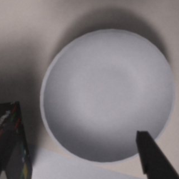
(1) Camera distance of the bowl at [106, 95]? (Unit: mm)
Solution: It's 234 millimeters away.
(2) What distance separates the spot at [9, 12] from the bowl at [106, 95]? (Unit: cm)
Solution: It comes to 13.1 centimeters.
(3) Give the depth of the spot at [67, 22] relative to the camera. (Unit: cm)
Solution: Depth: 21.7 centimeters.
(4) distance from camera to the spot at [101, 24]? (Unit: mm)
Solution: It's roughly 223 millimeters from the lens.
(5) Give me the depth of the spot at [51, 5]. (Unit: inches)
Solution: Roughly 8.3 inches from the viewpoint.
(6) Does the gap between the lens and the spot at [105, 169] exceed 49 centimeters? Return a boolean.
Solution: false
